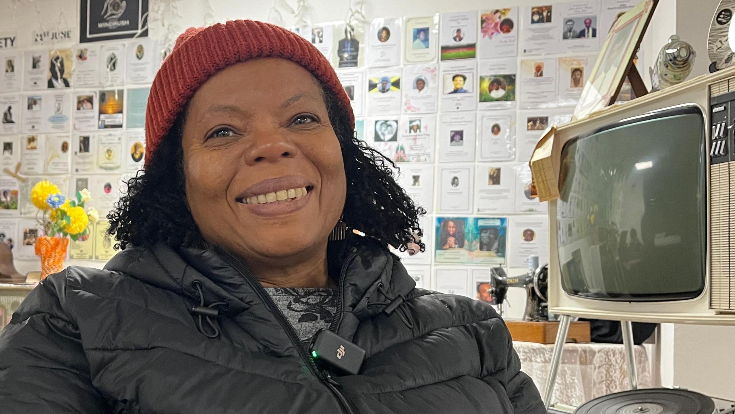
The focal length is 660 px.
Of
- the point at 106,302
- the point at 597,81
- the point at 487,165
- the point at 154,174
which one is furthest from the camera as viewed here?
the point at 487,165

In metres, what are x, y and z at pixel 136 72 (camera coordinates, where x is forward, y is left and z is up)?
(3.93, 1.38, 0.80)

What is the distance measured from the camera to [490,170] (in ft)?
11.1

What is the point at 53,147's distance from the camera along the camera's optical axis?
4043mm

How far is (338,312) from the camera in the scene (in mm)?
1017

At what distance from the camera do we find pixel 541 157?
1.62 meters

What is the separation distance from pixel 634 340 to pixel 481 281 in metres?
1.08

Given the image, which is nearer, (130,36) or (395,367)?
(395,367)

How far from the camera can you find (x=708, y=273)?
3.82ft

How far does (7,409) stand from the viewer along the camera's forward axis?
2.47 feet

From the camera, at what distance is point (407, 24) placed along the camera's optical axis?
3531 millimetres

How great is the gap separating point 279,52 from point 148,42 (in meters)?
3.14

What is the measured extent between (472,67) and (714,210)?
94.6 inches

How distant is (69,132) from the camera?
159 inches

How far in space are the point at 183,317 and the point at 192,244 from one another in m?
0.19

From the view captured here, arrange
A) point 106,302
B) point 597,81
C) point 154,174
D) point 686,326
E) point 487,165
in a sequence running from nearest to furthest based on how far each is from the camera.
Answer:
point 106,302, point 154,174, point 597,81, point 686,326, point 487,165

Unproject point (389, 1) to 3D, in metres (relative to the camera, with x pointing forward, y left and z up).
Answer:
(3.57, -0.12, 1.11)

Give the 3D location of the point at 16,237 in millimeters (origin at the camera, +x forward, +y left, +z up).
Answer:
(4016, 2138, -186)

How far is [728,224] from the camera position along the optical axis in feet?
3.62

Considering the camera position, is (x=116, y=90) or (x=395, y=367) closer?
(x=395, y=367)

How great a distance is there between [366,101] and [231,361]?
284cm

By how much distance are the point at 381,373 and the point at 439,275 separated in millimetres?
2536

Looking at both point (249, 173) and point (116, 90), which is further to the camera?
point (116, 90)
